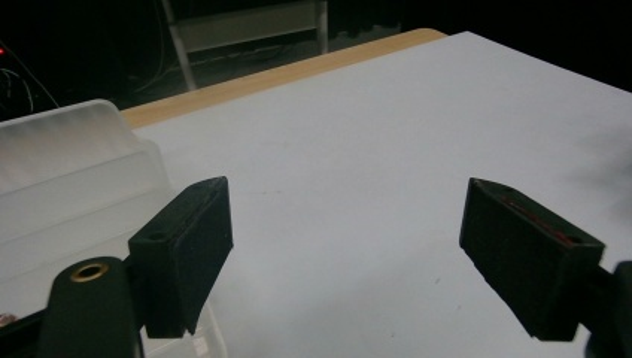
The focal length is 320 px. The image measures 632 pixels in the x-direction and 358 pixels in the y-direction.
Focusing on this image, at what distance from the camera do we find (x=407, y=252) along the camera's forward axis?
0.827ft

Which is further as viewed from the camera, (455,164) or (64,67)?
(64,67)

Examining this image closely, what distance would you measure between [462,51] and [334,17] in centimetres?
171.7

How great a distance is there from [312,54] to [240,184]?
5.644 ft

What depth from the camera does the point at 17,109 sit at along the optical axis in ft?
4.097

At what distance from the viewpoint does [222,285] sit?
0.237 meters

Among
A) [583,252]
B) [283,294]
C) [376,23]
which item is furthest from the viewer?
[376,23]

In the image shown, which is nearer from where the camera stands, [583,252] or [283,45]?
[583,252]

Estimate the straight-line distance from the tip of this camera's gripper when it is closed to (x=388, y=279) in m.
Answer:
0.146

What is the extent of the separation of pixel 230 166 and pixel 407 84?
0.263 meters

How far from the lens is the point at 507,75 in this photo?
44.9cm

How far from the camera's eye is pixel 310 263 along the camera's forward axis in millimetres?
248

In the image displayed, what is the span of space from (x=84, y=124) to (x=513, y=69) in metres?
0.522

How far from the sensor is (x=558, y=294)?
67mm

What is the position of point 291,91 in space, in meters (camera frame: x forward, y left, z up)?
(0.430, 0.033, 0.116)

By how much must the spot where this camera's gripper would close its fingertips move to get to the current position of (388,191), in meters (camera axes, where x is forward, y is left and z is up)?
(0.185, -0.057, -0.004)

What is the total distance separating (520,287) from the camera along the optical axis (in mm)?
76

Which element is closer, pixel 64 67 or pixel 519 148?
pixel 519 148

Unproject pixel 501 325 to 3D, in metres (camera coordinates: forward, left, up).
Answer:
(0.211, -0.122, -0.096)

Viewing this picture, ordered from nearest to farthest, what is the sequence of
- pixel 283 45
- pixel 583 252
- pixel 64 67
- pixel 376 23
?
pixel 583 252 < pixel 64 67 < pixel 283 45 < pixel 376 23

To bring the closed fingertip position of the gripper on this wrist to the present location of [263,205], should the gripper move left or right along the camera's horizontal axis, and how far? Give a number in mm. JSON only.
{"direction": "left", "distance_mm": 57}

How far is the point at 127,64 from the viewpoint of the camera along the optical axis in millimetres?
1561

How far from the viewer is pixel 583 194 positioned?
0.950 feet

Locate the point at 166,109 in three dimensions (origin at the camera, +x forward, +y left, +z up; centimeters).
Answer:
(43.3, 20.2, 9.4)

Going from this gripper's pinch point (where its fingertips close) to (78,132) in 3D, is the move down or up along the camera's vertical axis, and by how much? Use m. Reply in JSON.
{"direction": "up", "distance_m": 0.045}

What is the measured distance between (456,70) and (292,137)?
27.3 centimetres

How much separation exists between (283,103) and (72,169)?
233 mm
